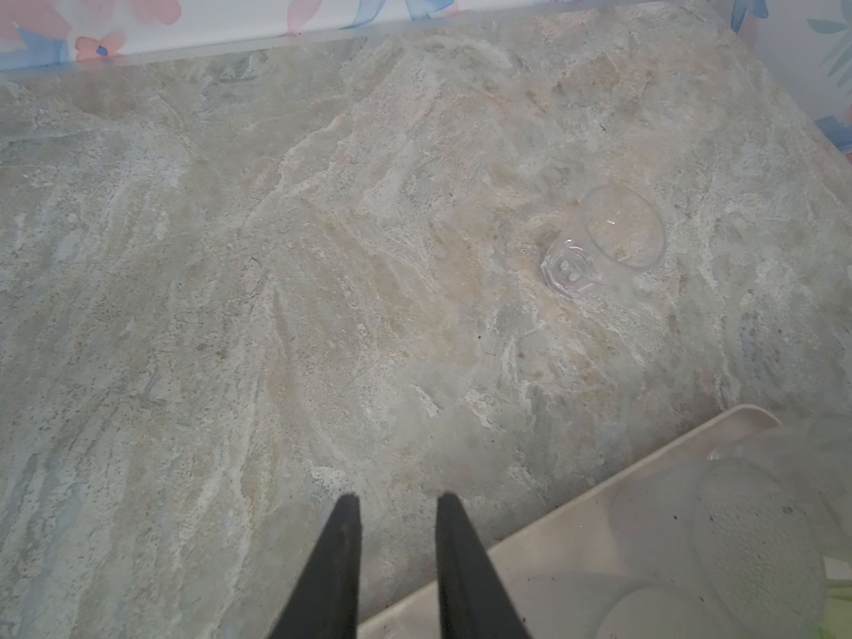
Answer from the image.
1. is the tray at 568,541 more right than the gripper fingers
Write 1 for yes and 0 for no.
1
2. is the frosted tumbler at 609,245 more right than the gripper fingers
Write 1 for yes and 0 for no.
1
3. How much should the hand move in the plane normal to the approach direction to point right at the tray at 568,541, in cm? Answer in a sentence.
In the gripper frame, pointing the fingers straight at the tray at 568,541 calls for a shift of 10.6 cm to the right and 17.2 cm down.
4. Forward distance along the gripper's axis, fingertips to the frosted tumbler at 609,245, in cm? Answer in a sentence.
For the fingertips to be even with the frosted tumbler at 609,245, the arm must advance 28.1 cm.
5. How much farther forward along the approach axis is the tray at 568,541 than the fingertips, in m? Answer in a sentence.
The remaining forward travel before the fingers are even with the tray at 568,541 is 0.104 m.
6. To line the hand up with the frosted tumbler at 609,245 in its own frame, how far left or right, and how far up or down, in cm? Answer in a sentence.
The sideways and vertical offset from the gripper's axis to the frosted tumbler at 609,245 is 18.7 cm to the right and 5.9 cm down.
